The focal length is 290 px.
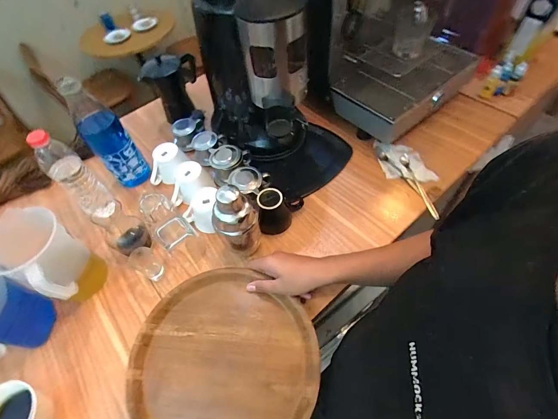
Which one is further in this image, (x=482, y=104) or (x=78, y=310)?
(x=482, y=104)

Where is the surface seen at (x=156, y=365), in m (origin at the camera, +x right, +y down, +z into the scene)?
(-0.195, 0.248, 0.470)

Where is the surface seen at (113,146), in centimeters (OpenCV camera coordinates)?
(-35.5, -13.5, 63.3)

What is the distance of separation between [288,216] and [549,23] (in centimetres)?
78.8

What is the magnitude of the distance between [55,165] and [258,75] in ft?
1.349

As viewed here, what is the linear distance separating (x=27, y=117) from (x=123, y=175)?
182.2cm

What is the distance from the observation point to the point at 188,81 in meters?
0.829

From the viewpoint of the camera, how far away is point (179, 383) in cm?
45.8

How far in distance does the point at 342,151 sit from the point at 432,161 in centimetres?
20.4

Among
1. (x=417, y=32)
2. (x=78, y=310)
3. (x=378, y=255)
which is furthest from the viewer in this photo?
(x=417, y=32)

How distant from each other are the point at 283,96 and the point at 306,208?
0.229 meters

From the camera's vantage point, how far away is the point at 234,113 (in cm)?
74.5

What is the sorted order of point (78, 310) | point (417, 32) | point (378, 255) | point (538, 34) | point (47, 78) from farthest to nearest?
point (47, 78) → point (538, 34) → point (417, 32) → point (78, 310) → point (378, 255)

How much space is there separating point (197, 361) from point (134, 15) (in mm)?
2413

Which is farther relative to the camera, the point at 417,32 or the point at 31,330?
the point at 417,32

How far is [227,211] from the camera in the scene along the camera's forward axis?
0.479m

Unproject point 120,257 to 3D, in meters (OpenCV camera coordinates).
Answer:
(-0.321, 0.098, 0.595)

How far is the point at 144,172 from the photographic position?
71.2cm

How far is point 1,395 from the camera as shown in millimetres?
432

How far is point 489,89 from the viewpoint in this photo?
29.70 inches

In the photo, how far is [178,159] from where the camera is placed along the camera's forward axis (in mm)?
677

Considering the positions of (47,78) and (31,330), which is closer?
(31,330)

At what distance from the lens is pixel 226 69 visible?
2.163ft
